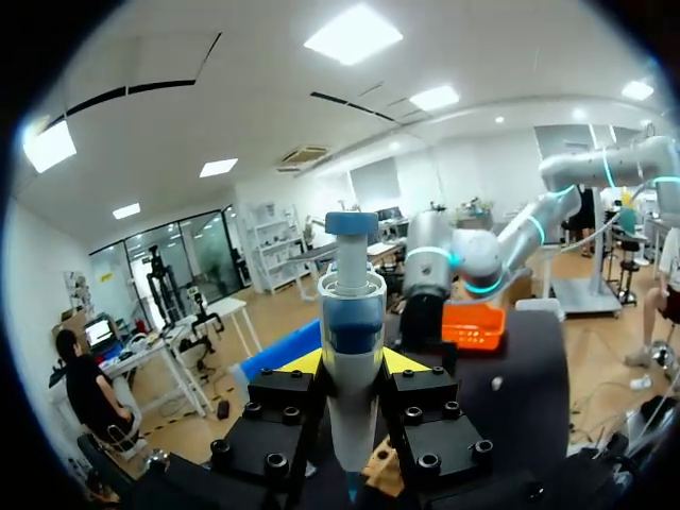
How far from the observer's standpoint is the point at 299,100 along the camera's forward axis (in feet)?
6.519

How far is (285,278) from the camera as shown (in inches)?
192.97

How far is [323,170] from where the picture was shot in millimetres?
5453

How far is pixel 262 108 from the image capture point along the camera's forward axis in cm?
192.4

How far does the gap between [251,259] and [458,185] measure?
5126 millimetres

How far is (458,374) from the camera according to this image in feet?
1.667

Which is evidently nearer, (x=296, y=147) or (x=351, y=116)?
(x=351, y=116)

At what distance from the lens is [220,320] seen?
152.8 centimetres

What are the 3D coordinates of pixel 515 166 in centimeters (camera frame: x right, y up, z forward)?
(359.3, 215.4, 356.3)

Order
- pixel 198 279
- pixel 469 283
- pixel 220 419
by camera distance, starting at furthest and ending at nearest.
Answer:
1. pixel 198 279
2. pixel 220 419
3. pixel 469 283

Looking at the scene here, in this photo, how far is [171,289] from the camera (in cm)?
231.5

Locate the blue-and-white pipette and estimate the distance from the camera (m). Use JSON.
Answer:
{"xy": [351, 351], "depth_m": 0.095}

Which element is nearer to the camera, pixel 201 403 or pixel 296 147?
pixel 201 403

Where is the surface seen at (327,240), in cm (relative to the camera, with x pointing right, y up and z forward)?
(-57.5, 64.2, 580.4)

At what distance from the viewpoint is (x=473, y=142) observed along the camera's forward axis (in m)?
3.989

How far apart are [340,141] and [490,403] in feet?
14.382

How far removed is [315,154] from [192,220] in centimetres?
362.8

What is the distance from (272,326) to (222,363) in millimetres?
956
